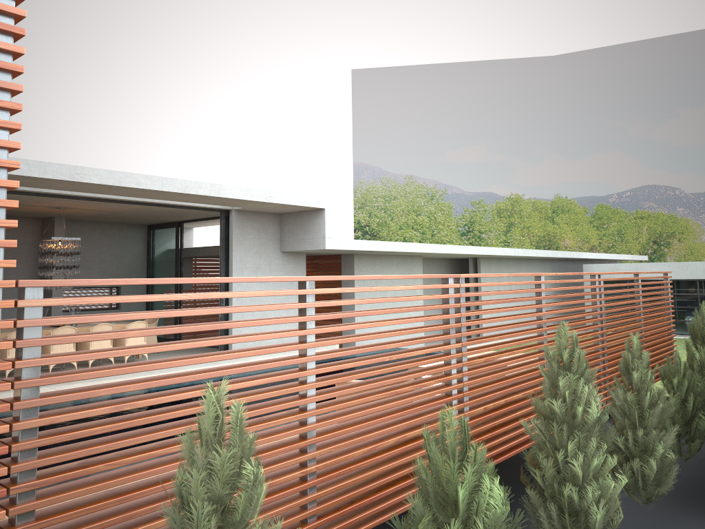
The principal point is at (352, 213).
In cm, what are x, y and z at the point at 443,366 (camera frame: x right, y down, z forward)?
(77, 129, 514)

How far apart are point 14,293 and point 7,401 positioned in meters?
13.7

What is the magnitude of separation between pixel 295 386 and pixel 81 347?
31.7 feet

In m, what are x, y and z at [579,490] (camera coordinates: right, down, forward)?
(1.81, 2.20, 4.85)

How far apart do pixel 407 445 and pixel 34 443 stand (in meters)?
2.79

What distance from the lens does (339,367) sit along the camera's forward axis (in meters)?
4.09

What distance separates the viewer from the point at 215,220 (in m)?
16.3

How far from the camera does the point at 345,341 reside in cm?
416

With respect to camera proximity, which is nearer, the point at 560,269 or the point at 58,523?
the point at 58,523

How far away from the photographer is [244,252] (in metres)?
13.8

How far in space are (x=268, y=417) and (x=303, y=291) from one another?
79cm

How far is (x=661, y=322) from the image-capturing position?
408 inches

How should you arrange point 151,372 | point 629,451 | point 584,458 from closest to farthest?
point 584,458
point 629,451
point 151,372

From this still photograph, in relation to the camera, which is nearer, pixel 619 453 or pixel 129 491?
pixel 129 491

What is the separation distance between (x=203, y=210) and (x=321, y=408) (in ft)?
32.9

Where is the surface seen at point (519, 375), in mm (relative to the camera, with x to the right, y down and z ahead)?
(1686, 1638, 6144)

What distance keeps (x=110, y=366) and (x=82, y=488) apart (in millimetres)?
553

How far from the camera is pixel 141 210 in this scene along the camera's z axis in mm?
13626

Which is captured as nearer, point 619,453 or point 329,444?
point 329,444

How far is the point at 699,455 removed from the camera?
380 inches

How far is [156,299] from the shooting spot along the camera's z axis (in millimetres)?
3099

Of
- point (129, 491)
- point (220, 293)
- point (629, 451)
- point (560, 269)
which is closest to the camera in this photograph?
point (129, 491)

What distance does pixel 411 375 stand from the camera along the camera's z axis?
4.71 metres
